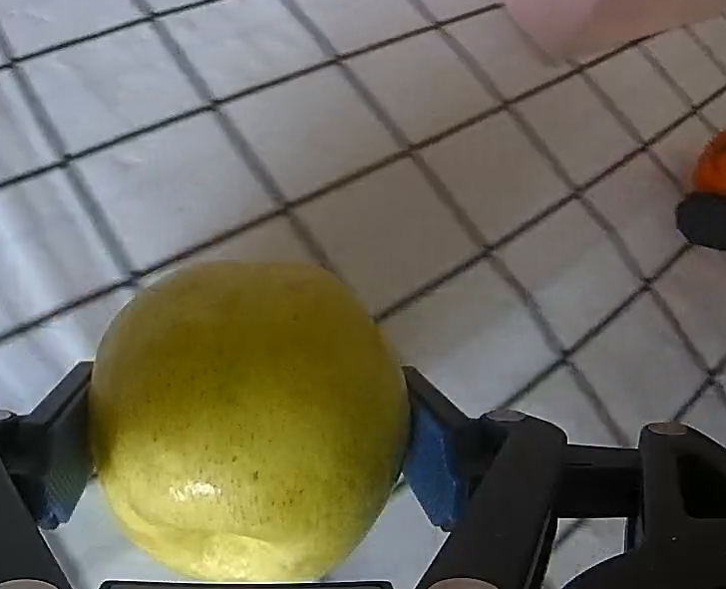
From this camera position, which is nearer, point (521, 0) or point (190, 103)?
point (190, 103)

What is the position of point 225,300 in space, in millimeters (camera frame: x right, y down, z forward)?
(-21, 1, 114)

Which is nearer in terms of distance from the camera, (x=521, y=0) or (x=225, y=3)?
(x=225, y=3)

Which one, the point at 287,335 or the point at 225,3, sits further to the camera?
the point at 225,3

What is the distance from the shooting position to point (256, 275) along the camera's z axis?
0.393 ft

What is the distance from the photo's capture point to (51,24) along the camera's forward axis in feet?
0.655

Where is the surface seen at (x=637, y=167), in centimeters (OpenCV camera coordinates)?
(10.1, -4.3, 25.6)

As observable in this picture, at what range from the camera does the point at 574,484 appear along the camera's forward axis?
0.309 feet

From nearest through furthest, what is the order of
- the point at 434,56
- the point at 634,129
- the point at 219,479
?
the point at 219,479 → the point at 434,56 → the point at 634,129

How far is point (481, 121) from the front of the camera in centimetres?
23.9

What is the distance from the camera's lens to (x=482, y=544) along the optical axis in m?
0.075

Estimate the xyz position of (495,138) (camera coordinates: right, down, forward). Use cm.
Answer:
(4.4, -5.0, 23.7)

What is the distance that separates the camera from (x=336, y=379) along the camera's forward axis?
112mm

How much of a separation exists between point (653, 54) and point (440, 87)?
120mm

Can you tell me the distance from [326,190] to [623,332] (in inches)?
3.99

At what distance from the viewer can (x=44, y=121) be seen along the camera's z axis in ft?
0.609

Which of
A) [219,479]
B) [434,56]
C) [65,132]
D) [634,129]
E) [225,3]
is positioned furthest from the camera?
[634,129]

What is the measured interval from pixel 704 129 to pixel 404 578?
0.720 feet

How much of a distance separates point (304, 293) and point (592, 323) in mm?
128

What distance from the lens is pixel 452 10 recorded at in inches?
10.23

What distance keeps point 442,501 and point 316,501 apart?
1.9 centimetres

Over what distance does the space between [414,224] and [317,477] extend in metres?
0.115

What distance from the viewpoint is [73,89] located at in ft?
0.633
